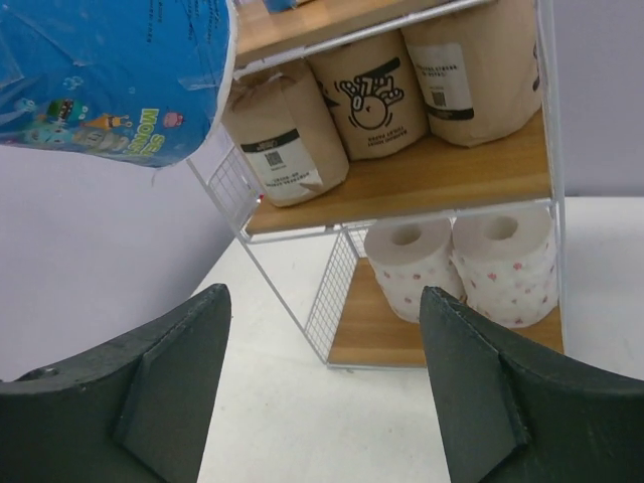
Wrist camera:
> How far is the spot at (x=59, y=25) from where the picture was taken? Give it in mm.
Estimated at 171 mm.
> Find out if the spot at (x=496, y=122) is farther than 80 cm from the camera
No
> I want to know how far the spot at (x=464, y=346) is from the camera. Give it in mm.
I'd say 101 mm.
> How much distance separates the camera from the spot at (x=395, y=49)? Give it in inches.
It's about 15.4 in away.
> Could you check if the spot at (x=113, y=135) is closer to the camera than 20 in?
Yes
